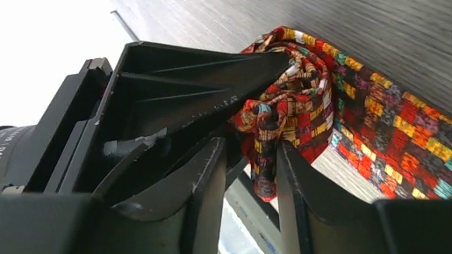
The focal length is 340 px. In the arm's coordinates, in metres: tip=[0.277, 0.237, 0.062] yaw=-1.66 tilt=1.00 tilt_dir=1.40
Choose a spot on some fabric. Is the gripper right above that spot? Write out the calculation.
Fabric: pixel (417, 154)
Going straight down, the gripper lands at: (331, 101)
Error right in the image ≈ 0.047 m
Error up in the image ≈ 0.011 m (measured in the arm's xy plane; from this camera angle, the point appears below the landing spot)
Image right, in the arm's axes = (cos(yaw), sin(yaw)) = (cos(-1.66), sin(-1.66)) = (-0.089, -0.996)
Image up, in the arm's axes = (-sin(yaw), cos(yaw)) = (0.996, -0.089)
Move = error right × image right + error up × image up = 0.047 × (-0.089, -0.996) + 0.011 × (0.996, -0.089) = (0.007, -0.048) m
Goal = tip + move = (0.277, 0.237) + (0.007, -0.048) = (0.284, 0.189) m
Distance to move = √(0.007² + (-0.048)²) = 0.049 m
Lined up (within 0.02 m)? 0.049 ≥ 0.02, so no
